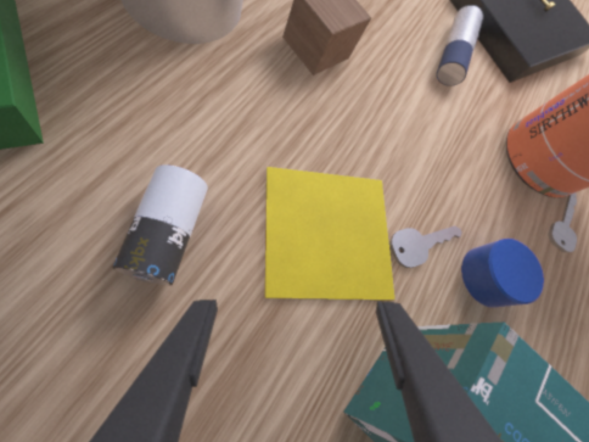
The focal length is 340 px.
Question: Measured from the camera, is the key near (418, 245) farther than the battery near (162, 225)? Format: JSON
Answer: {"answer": true}

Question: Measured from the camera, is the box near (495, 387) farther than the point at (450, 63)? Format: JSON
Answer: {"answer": false}

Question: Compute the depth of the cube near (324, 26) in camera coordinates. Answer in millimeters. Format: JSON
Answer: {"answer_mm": 199}

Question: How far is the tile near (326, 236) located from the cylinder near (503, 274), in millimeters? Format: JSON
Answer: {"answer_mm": 100}

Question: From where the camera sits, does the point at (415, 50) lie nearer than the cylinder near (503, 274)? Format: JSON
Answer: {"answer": false}

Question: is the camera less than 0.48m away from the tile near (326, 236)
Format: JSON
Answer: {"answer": true}

